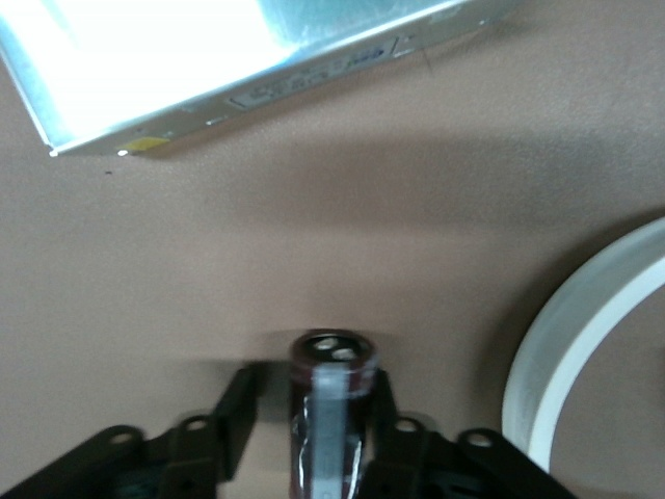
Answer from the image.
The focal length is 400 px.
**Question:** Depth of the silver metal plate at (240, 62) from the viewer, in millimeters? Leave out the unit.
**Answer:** 94

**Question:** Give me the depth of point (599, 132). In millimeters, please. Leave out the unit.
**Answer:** 133

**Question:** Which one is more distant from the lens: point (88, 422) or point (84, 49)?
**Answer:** point (88, 422)

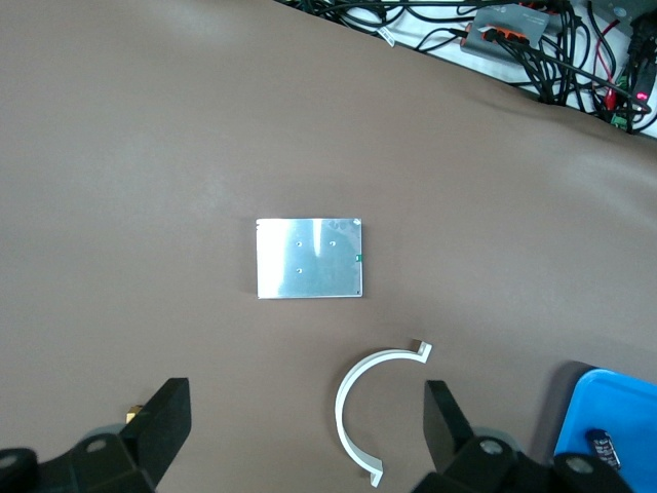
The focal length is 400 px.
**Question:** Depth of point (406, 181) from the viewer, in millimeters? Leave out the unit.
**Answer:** 545

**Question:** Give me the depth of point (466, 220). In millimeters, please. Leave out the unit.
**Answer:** 551

